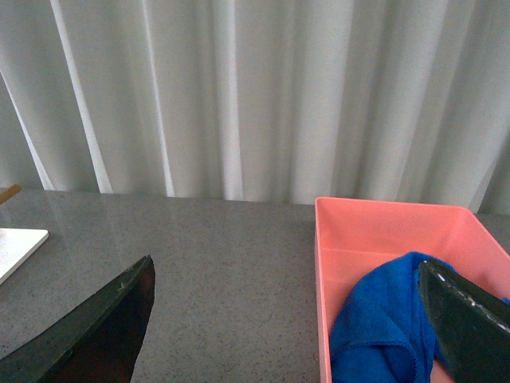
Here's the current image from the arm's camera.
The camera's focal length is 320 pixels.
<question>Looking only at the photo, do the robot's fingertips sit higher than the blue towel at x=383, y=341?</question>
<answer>Yes.</answer>
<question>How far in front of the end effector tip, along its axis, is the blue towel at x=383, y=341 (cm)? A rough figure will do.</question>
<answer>About 13 centimeters along the axis.</answer>
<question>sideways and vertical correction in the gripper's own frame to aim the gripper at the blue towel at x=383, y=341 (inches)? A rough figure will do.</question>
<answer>Move the gripper 5 inches right and 9 inches down.</answer>
